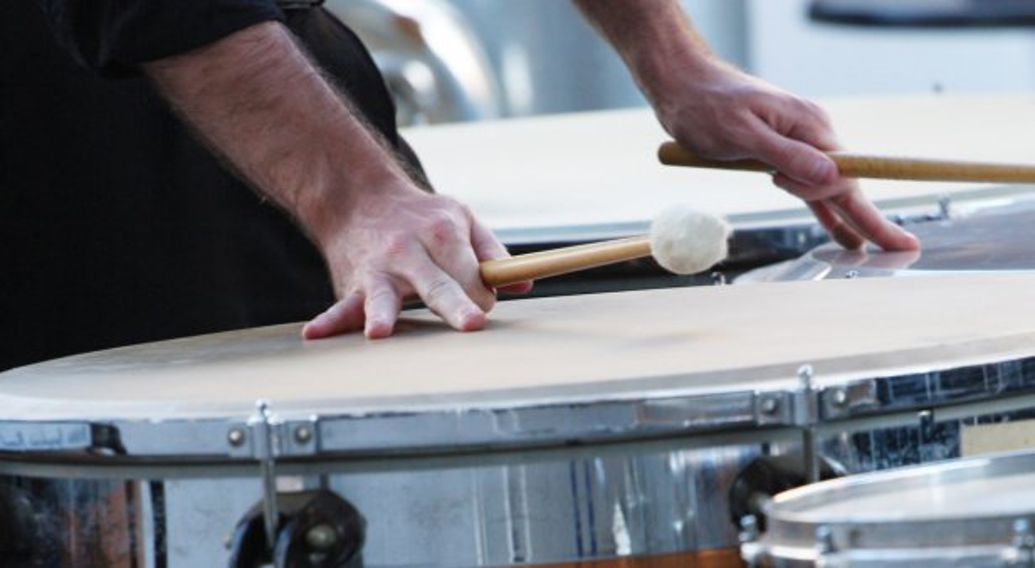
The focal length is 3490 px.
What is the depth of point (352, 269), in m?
2.166
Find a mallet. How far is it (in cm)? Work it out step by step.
Pixel: (662, 242)
Opposite edges: (483, 274), (728, 232)
Size in pixels = √((728 − 483)² + (274 − 232)²) = 249 px
Real size ≈ 14.3 cm
Distance from the camera = focal length × real size / size in pixels = 3490 × 14.3 / 249 = 200.4 cm
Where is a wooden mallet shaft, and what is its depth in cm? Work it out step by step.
Pixel: (563, 261)
Opposite edges: (483, 276), (649, 244)
Size in pixels = √((649 − 483)² + (276 − 244)²) = 169 px
Real size ≈ 10.1 cm
Distance from the camera = focal length × real size / size in pixels = 3490 × 10.1 / 169 = 208.6 cm
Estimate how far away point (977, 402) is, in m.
1.845
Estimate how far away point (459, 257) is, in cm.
212.3
